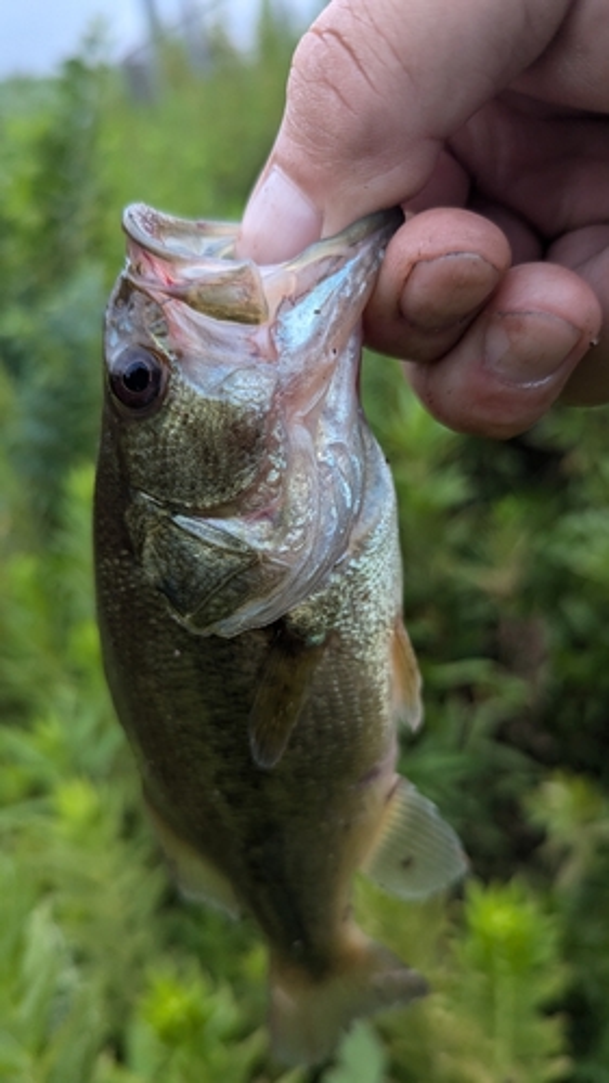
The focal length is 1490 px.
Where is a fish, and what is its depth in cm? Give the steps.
Pixel: (263, 607)
Endpoints: (211, 224), (328, 1055)
Size in pixels = sqrt((328 - 211)**2 + (1055 - 224)**2) = 839 px
Actual size ~ 11.5 cm
Depth = focal length * actual size / size in pixels = 1490 * 11.5 / 839 = 20.4 cm
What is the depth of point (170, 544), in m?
0.200
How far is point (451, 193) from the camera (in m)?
0.239
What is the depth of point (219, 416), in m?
0.196
